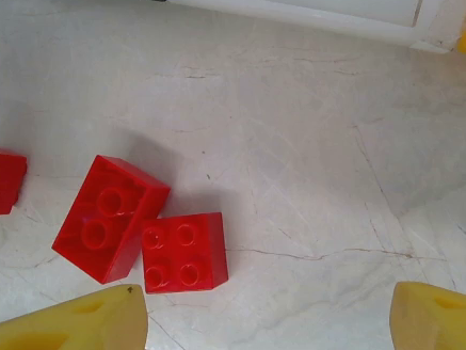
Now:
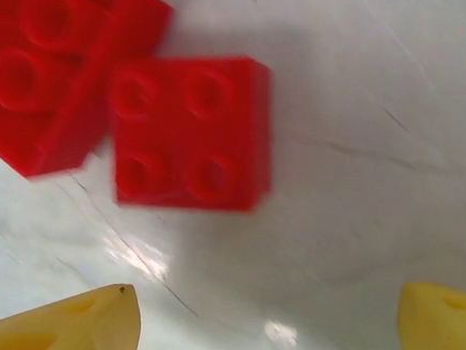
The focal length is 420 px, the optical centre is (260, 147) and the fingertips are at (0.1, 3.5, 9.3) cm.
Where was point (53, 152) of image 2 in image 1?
[115, 268]
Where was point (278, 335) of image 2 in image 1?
out of view
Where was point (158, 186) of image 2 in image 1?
[166, 281]
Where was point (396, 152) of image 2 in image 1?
[288, 250]
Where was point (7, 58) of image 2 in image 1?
[91, 223]
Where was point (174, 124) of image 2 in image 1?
[172, 249]
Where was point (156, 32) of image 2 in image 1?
[163, 201]
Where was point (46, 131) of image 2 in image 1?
[110, 259]
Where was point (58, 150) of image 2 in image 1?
[117, 268]
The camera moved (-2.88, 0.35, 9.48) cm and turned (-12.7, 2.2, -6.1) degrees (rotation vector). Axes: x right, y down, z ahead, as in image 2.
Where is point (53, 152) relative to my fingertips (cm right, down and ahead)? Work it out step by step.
Match in image 1: (115, 268)
Lens distortion: small
Without the rotation = (115, 268) rotated by (12.7, -2.2, 6.1) degrees = (95, 157)
Disparity in x = 95 − 53 = 42 px
Pixels from centre = 95 − 260 = -165 px
Depth = (focal length × move right − pixels from centre × move ahead) ÷ disparity = (420 × (-2.88) − (-165) × 9.48) ÷ 42 = (-1209.6 − (-1564.2)) ÷ 42 = 354.6 ÷ 42 = 8.4 cm
Right of the camera = (x − centre x) × depth ÷ focal length = (53 − 260) × 8.4 ÷ 420 = -4.1 cm
Down from the camera = (y − centre y) × depth ÷ focal length = (152 − 147) × 8.4 ÷ 420 = 0.1 cm
Offset = (right, down, depth) − fingertips = (-4.1, 0.1, 8.4) − (0.1, 3.5, 9.3) = (-4.2, -3.4, -0.9) cm
Would closing now pinch that exact spot? no
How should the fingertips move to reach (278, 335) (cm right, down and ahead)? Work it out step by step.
Match in image 1: out of view, so can't triangulate
Depth by eye ≈ 10.5 cm
Right of the camera = (x − centre x) × depth ÷ focal length = (278 − 260) × 10.5 ÷ 420 = 0.5 cm
Down from the camera = (y − centre y) × depth ÷ focal length = (335 − 147) × 10.5 ÷ 420 = 4.7 cm
Offset = (right, down, depth) − fingertips = (0.5, 4.7, 10.5) − (0.1, 3.5, 9.3) = (0.4, 1.2, 1.2) cm
Would closing now pinch that exact spot? maybe
